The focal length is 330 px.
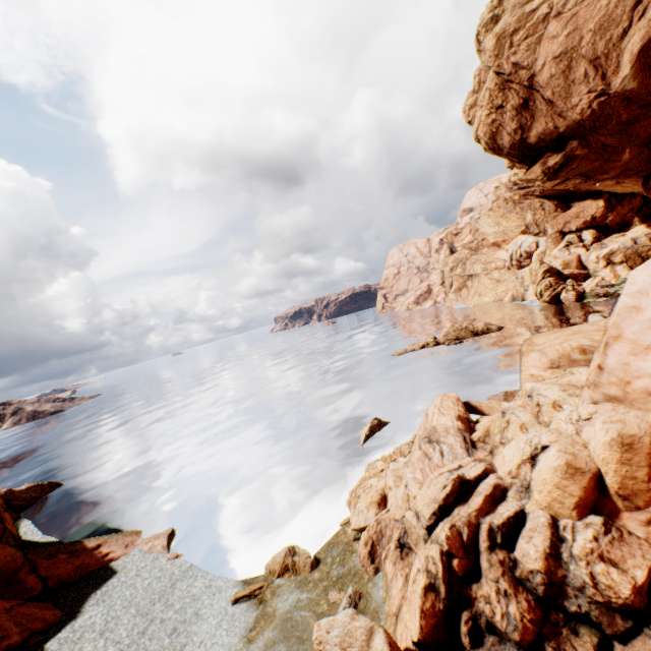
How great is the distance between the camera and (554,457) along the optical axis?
8867 mm

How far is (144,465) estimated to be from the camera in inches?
1394

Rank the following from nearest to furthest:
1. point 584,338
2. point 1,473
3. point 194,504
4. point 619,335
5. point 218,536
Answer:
1. point 619,335
2. point 584,338
3. point 218,536
4. point 194,504
5. point 1,473

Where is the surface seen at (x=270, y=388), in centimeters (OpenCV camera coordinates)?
(-959, 1082, 5631)

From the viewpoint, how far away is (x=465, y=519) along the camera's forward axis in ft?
30.8

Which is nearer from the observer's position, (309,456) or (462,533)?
(462,533)

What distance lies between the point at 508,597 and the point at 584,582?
1.80m

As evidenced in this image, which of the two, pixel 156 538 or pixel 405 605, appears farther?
pixel 156 538

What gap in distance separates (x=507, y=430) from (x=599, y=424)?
3184mm

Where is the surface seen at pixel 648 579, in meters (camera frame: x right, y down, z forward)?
(7.37, 5.79, 7.43)

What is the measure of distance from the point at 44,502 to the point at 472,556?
4186 cm

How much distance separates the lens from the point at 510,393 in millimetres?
22516

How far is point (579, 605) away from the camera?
25.9ft

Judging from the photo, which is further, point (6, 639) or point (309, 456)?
point (309, 456)

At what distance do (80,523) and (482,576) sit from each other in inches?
1221

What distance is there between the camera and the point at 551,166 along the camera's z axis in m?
32.8

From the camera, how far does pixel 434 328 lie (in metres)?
68.3

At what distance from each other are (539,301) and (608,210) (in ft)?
67.8

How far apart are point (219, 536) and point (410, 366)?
31.4 meters

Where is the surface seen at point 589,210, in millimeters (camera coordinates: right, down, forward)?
(49366, -21592, 60875)

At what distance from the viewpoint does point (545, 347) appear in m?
12.2

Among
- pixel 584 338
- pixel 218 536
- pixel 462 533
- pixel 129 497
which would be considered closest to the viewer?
pixel 462 533

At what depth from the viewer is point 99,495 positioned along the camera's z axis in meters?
30.6
